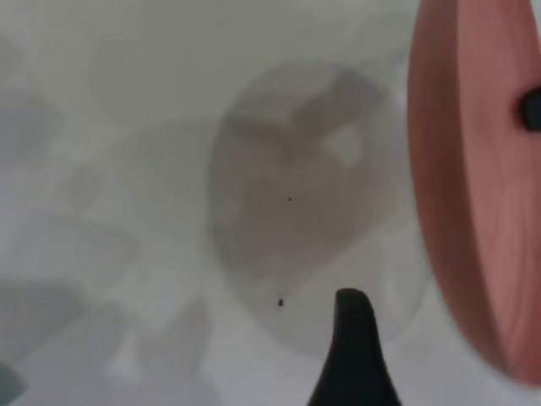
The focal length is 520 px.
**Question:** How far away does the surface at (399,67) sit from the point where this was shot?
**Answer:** 41.9 centimetres

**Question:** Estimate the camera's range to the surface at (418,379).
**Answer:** 37.0 centimetres

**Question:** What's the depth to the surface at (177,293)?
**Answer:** 29.7 centimetres

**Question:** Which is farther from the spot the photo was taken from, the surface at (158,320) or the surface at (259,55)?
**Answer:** the surface at (259,55)

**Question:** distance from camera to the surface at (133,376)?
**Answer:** 27.7 centimetres

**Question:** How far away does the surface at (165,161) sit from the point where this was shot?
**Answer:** 30.9 centimetres

